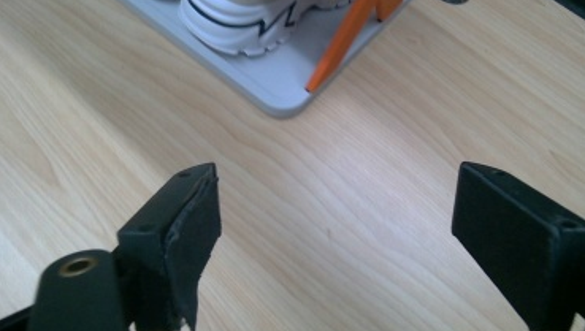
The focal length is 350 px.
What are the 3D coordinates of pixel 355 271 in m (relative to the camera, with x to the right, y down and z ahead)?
(0.043, 0.071, 0.231)

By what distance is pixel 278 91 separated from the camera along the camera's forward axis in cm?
26.5

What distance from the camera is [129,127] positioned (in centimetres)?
25.3

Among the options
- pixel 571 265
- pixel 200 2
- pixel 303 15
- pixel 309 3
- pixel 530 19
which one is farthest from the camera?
pixel 530 19

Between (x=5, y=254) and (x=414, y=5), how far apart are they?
38.5 cm

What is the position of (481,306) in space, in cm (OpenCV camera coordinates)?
(12.9, 9.6, 23.1)

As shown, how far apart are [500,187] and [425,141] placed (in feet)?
0.678

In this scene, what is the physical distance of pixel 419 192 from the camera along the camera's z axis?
0.259 meters

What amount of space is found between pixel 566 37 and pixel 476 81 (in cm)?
13.9

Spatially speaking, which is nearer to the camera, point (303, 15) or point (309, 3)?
point (309, 3)

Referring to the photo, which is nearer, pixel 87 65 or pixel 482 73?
pixel 87 65

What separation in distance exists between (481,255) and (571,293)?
0.88 inches

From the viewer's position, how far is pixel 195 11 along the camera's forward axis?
258mm

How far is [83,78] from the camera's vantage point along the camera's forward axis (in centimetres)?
26.5

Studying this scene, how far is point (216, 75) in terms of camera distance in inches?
10.96

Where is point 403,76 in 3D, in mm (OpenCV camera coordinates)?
(99, -79, 301)

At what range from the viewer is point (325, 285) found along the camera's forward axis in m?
0.225

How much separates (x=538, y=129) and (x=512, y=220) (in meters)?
0.282

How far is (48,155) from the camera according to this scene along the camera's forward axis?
239 millimetres

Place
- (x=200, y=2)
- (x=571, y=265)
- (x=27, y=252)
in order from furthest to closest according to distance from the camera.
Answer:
(x=200, y=2)
(x=27, y=252)
(x=571, y=265)

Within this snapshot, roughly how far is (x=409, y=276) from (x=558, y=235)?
0.601ft

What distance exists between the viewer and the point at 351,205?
0.248 meters

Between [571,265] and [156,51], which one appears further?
[156,51]
